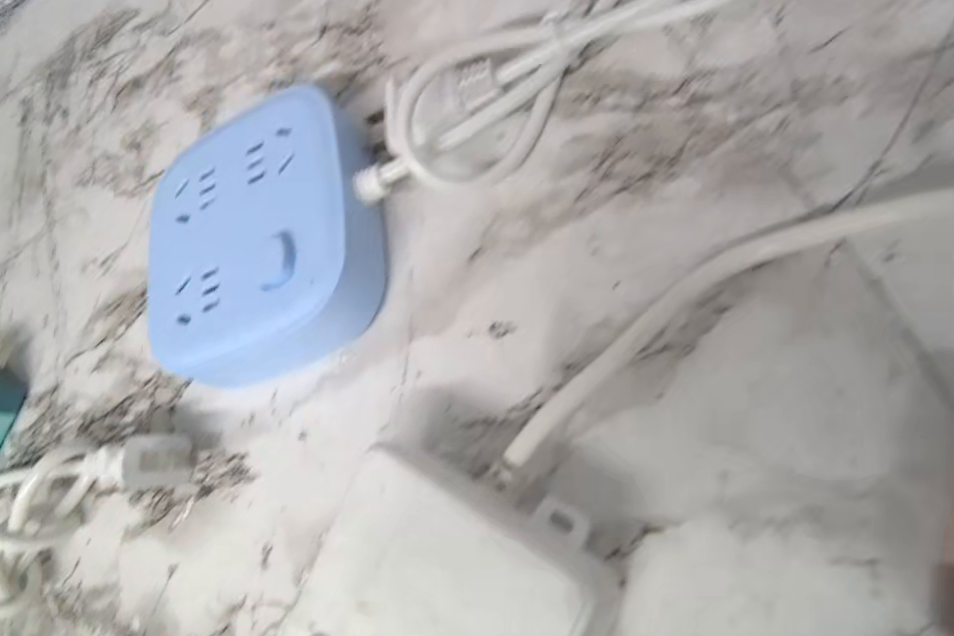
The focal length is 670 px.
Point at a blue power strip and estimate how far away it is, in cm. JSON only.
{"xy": [267, 242], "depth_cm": 24.3}
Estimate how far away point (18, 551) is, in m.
0.30
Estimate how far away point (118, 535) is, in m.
0.29
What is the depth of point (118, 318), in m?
0.33
